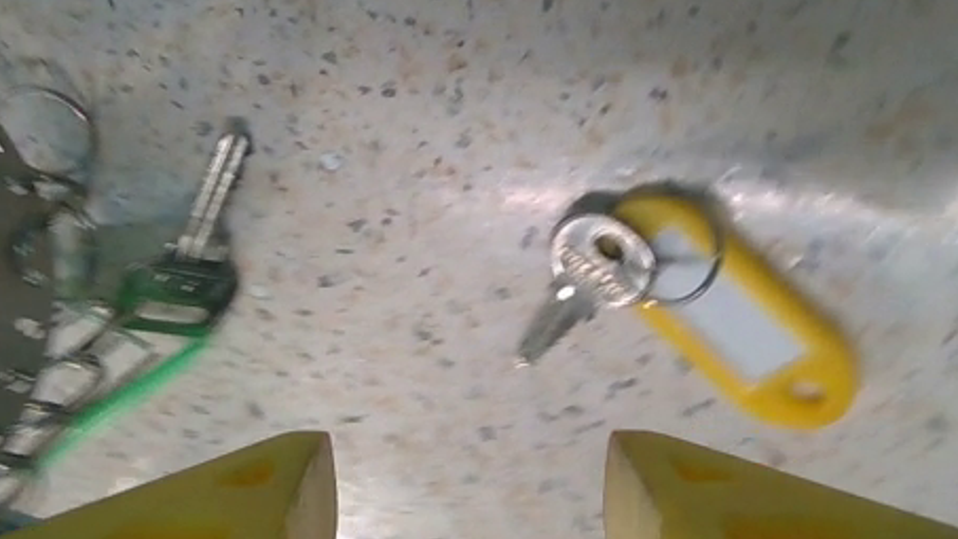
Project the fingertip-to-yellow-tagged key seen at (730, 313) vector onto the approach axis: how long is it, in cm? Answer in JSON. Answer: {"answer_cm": 4.1}
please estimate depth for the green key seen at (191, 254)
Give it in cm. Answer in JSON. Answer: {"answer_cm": 18.5}
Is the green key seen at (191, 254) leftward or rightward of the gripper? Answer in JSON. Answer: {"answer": "left"}
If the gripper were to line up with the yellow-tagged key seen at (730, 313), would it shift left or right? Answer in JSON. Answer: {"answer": "right"}
